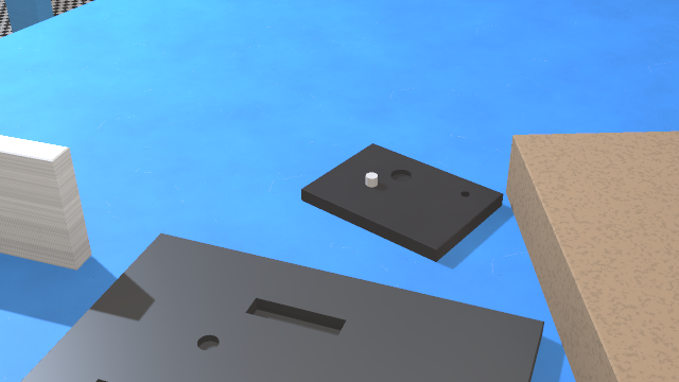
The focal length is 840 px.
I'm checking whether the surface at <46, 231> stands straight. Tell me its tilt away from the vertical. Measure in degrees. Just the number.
0
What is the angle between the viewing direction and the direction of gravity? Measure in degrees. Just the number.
57
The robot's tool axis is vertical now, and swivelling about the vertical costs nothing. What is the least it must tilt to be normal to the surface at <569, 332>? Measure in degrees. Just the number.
90
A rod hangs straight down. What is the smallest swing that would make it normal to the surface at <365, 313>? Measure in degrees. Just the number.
0
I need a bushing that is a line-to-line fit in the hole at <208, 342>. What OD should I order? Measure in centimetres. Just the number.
1.1
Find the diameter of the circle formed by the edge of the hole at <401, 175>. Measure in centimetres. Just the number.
1.4
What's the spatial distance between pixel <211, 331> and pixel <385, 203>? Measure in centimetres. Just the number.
14.5
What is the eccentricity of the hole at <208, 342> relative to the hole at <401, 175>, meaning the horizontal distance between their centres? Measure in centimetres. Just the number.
18.4
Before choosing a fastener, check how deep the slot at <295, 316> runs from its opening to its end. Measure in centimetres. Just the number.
0.8
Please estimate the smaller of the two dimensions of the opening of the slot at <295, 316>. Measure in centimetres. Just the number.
1.2
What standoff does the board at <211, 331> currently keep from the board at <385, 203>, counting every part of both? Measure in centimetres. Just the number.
4.0
